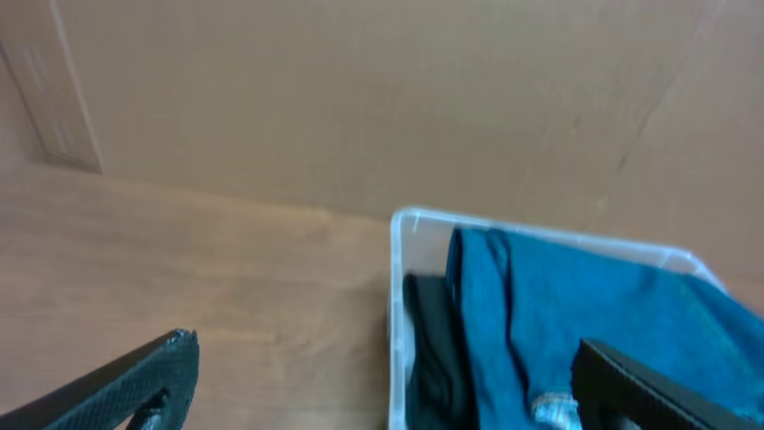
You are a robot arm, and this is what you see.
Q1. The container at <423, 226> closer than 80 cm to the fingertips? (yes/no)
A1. Yes.

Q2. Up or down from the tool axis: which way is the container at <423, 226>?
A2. down

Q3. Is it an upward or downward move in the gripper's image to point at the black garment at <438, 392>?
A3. down

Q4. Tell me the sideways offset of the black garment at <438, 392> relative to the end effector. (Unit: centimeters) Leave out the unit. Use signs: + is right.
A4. 4.6

